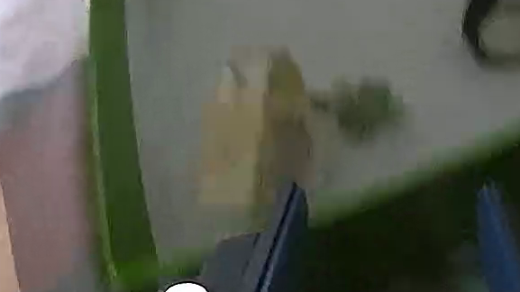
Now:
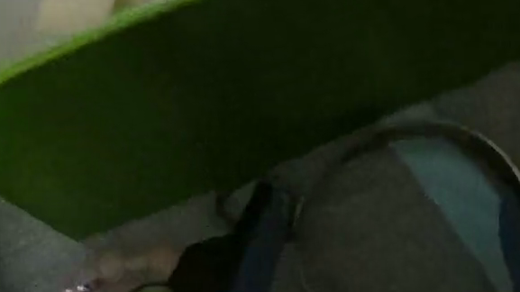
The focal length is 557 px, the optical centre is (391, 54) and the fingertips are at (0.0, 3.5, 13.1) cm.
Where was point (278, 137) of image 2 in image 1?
[370, 276]
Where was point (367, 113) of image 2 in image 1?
[433, 251]
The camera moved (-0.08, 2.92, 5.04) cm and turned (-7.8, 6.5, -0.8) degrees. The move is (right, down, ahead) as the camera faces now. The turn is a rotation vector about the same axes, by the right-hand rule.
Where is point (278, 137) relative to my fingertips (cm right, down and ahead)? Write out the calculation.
Match in image 1: (370, 276)
Lens distortion: too large to triangulate
Estimated depth ~ 13.0 cm
Right of the camera = (x - centre x) * depth / focal length = (278 - 391) * 13.0 / 557 = -2.6 cm
Down from the camera = (y - centre y) * depth / focal length = (137 - 54) * 13.0 / 557 = 1.9 cm
From the fingertips = (right, down, depth) - fingertips = (-2.6, 1.9, 13.0) - (0.0, 3.5, 13.1) = (-2.6, -1.6, -0.1) cm
Would the fingertips close on that exact spot? maybe
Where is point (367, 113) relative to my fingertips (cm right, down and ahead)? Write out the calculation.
Match in image 1: (433, 251)
Lens distortion: too large to triangulate
Estimated depth ~ 14.2 cm
Right of the camera = (x - centre x) * depth / focal length = (367 - 391) * 14.2 / 557 = -0.6 cm
Down from the camera = (y - centre y) * depth / focal length = (113 - 54) * 14.2 / 557 = 1.5 cm
From the fingertips = (right, down, depth) - fingertips = (-0.6, 1.5, 14.2) - (0.0, 3.5, 13.1) = (-0.6, -2.0, 1.1) cm
Would the fingertips close on that exact spot? no
